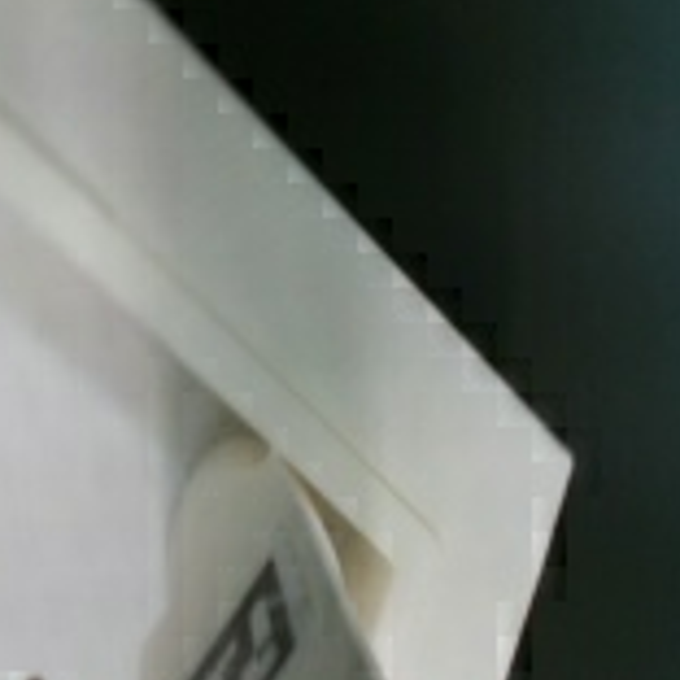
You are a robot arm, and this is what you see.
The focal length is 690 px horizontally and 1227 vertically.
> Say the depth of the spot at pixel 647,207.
0.169 metres
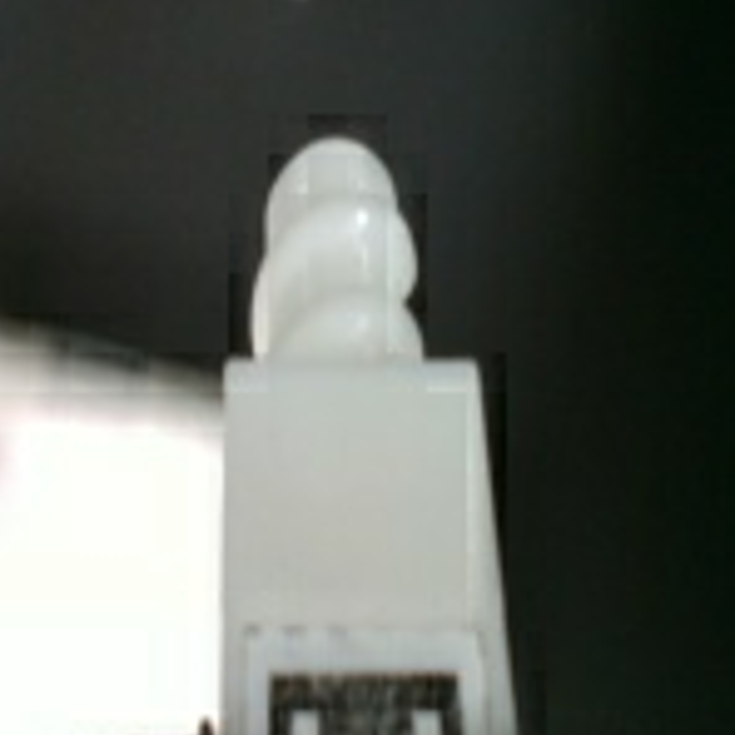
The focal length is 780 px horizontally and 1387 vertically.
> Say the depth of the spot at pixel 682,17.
0.246 metres
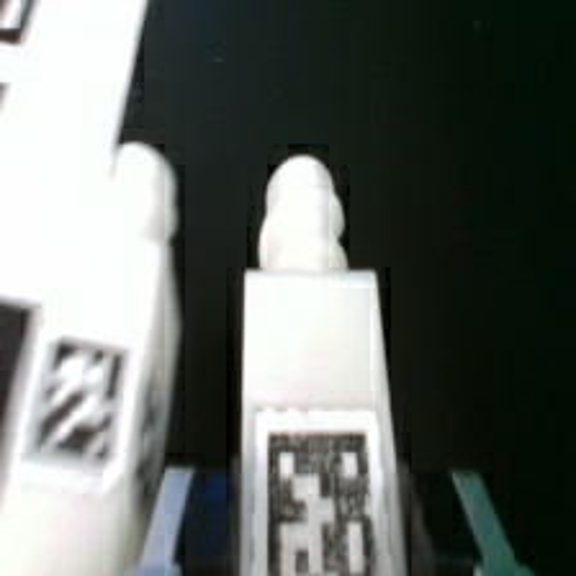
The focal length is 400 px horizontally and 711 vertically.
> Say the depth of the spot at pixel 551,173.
0.185 metres
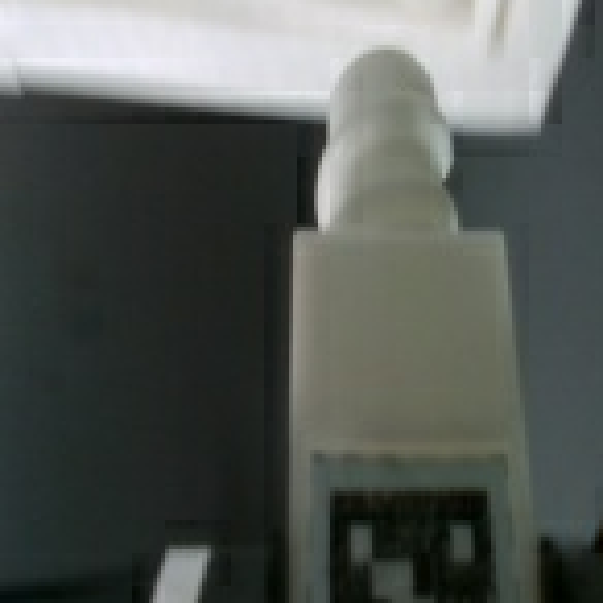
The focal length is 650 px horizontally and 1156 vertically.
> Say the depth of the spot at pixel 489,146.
0.266 metres
